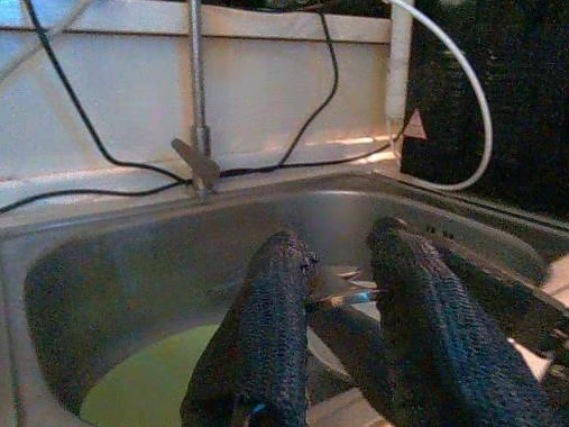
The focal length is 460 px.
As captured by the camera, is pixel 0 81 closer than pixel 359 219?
Yes

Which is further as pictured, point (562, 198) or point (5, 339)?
point (562, 198)

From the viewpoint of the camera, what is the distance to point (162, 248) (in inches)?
21.48

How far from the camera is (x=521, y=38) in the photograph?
52.3 centimetres

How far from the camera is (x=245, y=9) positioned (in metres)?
0.598

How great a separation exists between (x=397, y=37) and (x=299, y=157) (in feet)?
0.778

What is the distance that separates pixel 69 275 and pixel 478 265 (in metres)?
0.416

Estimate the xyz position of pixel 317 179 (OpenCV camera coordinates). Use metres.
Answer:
(0.050, -0.051, 0.684)

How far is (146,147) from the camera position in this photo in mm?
597

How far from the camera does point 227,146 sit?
2.215 feet

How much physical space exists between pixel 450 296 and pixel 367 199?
580mm

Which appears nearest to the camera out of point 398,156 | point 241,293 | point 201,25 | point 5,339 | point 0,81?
point 241,293

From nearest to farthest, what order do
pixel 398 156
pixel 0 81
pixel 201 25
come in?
pixel 0 81
pixel 201 25
pixel 398 156

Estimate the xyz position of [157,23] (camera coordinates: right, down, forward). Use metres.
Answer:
(-0.149, -0.224, 0.544)

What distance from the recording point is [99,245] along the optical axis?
0.495 m

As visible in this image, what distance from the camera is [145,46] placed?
557mm

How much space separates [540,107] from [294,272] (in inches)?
21.57

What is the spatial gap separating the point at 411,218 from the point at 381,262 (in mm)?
536

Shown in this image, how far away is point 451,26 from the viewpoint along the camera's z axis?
59.3 centimetres

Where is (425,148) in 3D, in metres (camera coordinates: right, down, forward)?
(0.210, -0.095, 0.666)

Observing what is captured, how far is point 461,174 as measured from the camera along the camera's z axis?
2.044 ft

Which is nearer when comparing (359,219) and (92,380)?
(92,380)

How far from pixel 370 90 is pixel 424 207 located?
0.941ft
